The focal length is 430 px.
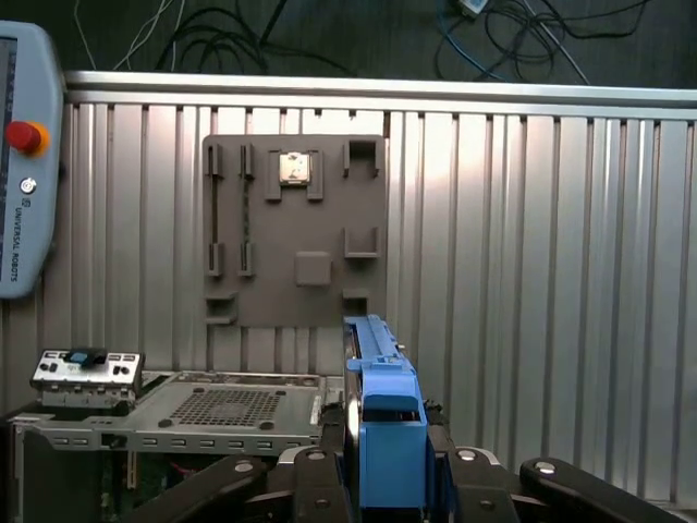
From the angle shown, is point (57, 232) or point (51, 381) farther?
point (57, 232)

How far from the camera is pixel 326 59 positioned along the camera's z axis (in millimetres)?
1312

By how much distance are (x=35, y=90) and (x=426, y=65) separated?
111.8cm

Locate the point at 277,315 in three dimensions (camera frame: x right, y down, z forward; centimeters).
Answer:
(-8.1, 5.5, 49.2)

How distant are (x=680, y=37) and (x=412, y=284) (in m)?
1.454

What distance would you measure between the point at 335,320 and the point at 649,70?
4.686 feet

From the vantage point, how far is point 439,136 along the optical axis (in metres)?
0.497

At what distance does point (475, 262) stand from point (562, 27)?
1205 millimetres

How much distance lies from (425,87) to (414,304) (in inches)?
9.86

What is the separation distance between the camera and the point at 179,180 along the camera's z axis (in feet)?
1.619

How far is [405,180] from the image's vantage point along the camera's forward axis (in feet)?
1.630

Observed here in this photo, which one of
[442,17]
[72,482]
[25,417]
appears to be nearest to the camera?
[25,417]

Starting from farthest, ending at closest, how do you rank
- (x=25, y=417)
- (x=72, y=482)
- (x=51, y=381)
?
(x=72, y=482)
(x=51, y=381)
(x=25, y=417)

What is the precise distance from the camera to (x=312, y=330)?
50.1 centimetres

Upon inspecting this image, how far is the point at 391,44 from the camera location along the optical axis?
1.310m

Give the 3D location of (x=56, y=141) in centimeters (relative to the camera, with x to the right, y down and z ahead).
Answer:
(-31.4, -13.5, 45.8)

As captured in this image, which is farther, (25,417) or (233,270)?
(233,270)

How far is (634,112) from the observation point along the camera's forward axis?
496mm

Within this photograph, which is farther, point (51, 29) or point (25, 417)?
point (51, 29)

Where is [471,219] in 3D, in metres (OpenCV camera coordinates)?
(0.142, -0.055, 0.499)

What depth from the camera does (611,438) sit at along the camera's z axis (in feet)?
1.662

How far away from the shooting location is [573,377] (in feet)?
1.653

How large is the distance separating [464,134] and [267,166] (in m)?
0.228
